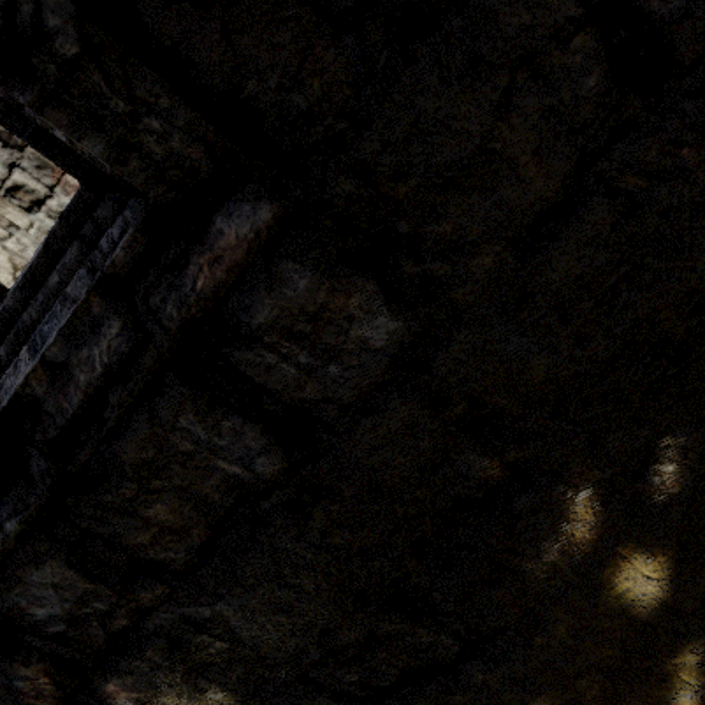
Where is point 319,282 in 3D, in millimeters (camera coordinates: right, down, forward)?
(-59, -139, 1123)

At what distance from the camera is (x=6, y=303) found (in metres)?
1.33

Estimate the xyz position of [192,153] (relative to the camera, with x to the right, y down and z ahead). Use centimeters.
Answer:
(-26, -33, 96)

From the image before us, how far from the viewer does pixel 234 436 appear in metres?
1.29

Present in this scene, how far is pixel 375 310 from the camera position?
1.15 m

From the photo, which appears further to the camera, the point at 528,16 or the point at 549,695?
the point at 549,695

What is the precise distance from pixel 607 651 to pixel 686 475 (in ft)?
2.25

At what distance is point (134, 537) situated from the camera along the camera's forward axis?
1442 millimetres

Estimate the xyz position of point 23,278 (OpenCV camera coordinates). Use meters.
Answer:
(-0.69, -0.16, 1.30)

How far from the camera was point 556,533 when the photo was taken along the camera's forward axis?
1429 mm

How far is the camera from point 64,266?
4.04ft

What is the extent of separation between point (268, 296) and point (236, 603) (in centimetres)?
90

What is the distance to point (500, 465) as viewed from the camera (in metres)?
1.32

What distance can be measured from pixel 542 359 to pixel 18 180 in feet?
22.8

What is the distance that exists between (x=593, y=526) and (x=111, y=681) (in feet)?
4.64

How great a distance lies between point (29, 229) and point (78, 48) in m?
6.74

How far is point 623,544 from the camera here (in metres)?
1.45

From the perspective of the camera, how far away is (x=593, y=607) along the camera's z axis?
1564 millimetres

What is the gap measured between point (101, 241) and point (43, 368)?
28cm

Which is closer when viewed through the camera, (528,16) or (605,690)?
(528,16)
